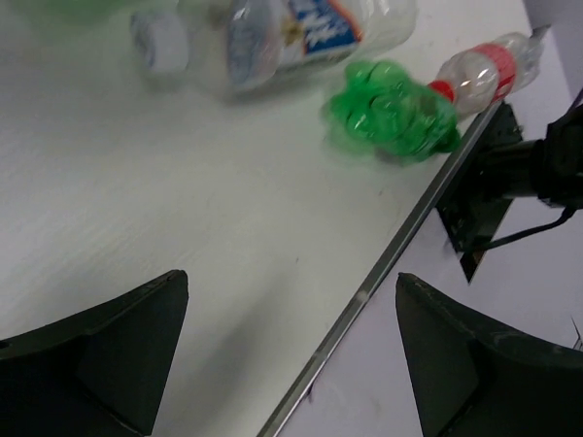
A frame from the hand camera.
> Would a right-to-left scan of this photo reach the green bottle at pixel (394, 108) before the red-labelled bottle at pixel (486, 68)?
no
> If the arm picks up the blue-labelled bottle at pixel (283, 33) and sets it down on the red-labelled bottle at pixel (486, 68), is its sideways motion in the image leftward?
no
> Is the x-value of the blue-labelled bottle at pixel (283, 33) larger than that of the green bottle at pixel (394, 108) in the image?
no
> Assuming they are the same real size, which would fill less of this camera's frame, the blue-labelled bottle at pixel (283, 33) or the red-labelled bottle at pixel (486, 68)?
the red-labelled bottle
